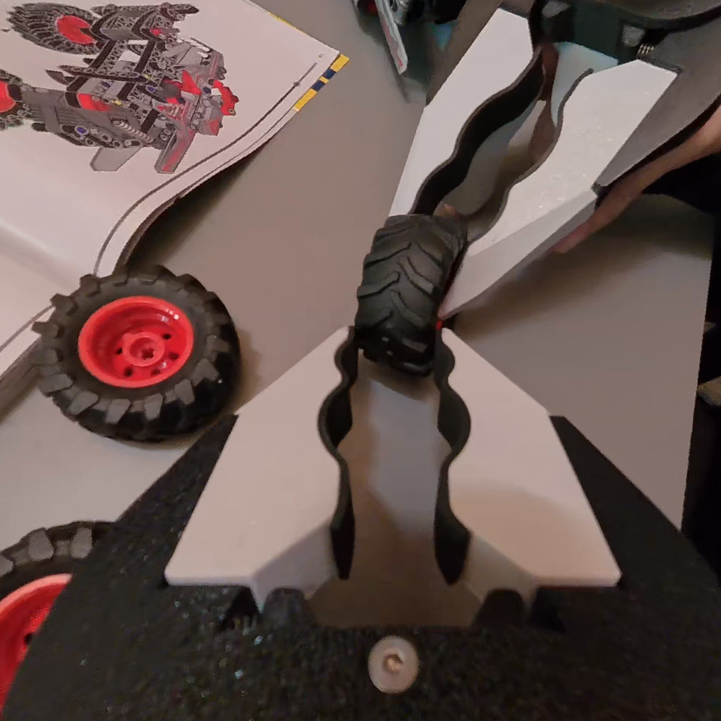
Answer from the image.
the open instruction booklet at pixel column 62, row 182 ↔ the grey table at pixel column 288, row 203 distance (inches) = 3.2
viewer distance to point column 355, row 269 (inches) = 7.4
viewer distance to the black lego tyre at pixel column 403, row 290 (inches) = 5.1
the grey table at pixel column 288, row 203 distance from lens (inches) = 7.7
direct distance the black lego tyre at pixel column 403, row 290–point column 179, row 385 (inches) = 2.9
